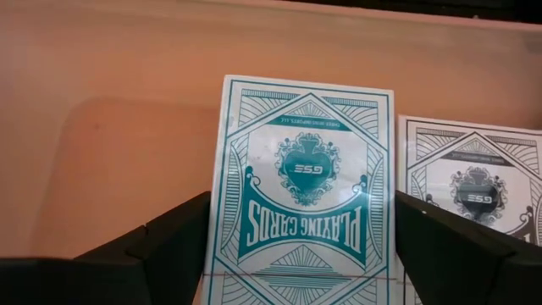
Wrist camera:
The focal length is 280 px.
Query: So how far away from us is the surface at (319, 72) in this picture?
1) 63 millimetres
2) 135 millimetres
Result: 2
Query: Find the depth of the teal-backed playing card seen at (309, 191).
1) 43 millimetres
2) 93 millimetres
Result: 2
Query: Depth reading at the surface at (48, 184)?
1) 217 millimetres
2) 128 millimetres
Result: 2
